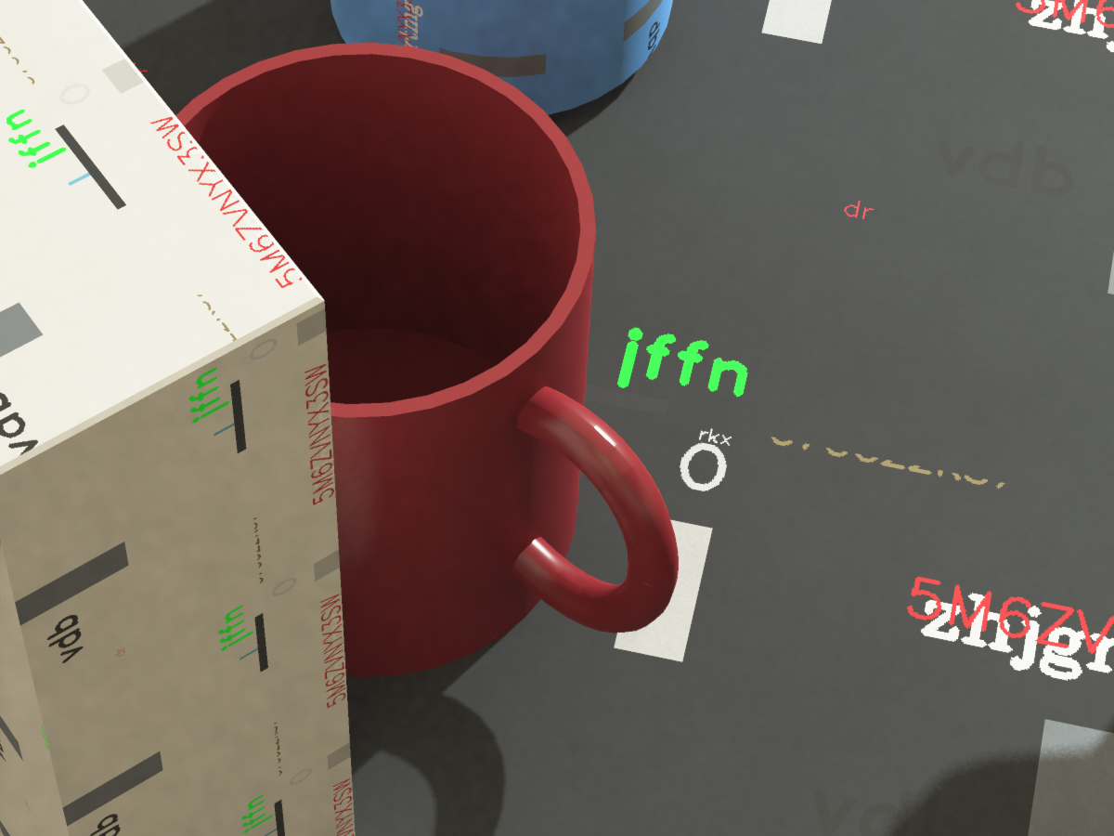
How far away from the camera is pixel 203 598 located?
0.507m

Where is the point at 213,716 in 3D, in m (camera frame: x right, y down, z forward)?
(-0.061, 0.053, 0.540)

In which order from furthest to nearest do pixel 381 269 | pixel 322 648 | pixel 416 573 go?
pixel 381 269 > pixel 416 573 > pixel 322 648

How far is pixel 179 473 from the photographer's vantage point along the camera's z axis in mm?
474

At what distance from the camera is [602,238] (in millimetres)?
715

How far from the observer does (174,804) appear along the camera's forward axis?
21.88 inches

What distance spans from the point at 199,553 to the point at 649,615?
5.41 inches

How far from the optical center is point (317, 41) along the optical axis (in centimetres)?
74.6

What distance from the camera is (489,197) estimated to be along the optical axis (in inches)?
25.22

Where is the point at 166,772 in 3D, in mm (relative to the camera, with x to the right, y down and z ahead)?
(-70, 63, 545)

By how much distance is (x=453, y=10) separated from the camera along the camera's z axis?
697 millimetres

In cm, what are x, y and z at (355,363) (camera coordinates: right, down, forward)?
(-4.6, -1.2, 68.8)

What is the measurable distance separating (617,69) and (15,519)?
0.305m

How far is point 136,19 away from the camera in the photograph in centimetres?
74.9

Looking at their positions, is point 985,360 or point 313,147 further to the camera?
point 985,360

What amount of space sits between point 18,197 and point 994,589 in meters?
0.273

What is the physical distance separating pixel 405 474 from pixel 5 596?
12.3 centimetres

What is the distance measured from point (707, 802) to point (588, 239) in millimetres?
125

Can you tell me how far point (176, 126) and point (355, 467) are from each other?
116mm

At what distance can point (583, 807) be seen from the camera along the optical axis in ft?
2.076

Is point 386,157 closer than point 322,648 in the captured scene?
No

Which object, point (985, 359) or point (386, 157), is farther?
point (985, 359)

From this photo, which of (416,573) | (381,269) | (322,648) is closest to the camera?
(322,648)
